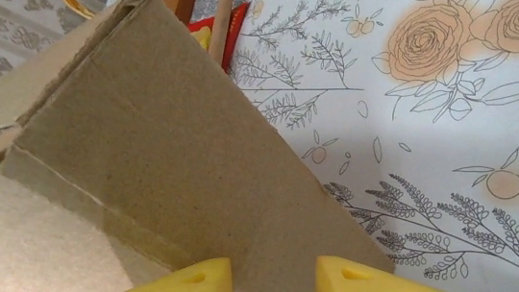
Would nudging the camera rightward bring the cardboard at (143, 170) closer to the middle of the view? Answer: no
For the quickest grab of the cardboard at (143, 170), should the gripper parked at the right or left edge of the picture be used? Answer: left
